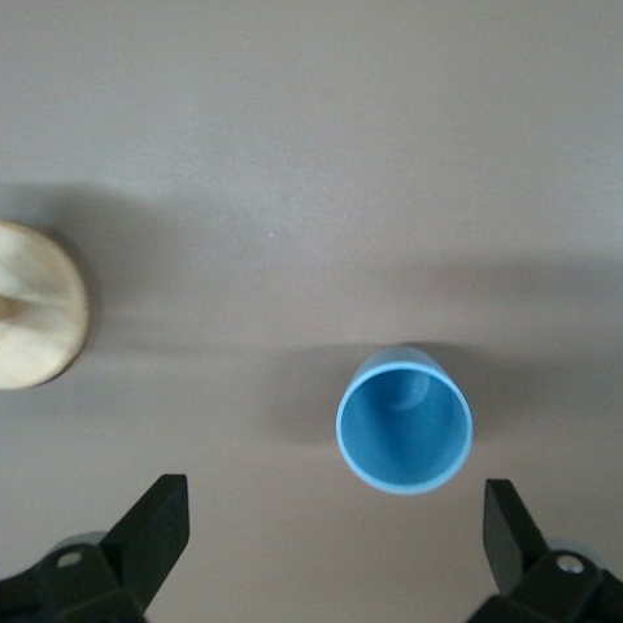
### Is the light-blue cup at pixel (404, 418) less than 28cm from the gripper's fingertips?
Yes.

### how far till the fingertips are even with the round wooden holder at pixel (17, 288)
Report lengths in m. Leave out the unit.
0.216

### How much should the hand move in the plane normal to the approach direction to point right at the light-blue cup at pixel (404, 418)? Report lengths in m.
right by 0.037 and down by 0.033

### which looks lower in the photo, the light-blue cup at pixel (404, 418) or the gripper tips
The gripper tips.

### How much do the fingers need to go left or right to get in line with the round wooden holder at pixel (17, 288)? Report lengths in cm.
left by 25.4

